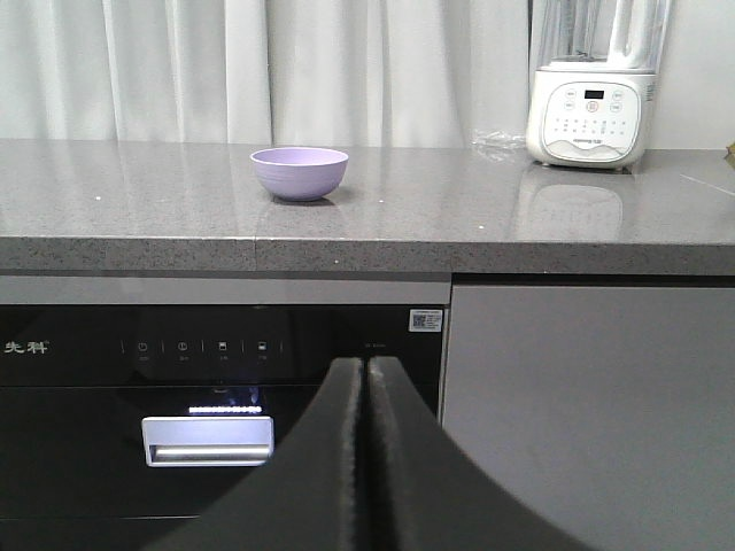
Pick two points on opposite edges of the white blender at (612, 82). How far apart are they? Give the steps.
Actual size ≈ 19.6 cm
Edges: (536, 70), (655, 89)
Size in pixels = √((655 - 536)² + (89 - 70)²) = 121 px
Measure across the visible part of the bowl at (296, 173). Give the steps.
Actual size ≈ 11.5 cm
Edges: (256, 173), (343, 173)
Size in pixels = 343 - 256 = 87 px
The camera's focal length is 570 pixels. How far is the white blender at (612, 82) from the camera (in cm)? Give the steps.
Depth = focal length × actual size / size in pixels = 570 × 19.6 / 121 = 92.3 cm
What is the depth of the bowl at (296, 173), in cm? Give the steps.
Depth = focal length × actual size / size in pixels = 570 × 11.5 / 87 = 75.3 cm
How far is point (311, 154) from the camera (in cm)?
83.9
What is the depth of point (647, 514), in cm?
80.7
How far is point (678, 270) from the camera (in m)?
0.655
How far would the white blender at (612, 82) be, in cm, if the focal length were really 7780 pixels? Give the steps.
Depth = focal length × actual size / size in pixels = 7780 × 19.6 / 121 = 1260.2 cm
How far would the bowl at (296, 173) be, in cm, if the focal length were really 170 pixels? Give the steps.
Depth = focal length × actual size / size in pixels = 170 × 11.5 / 87 = 22.5 cm
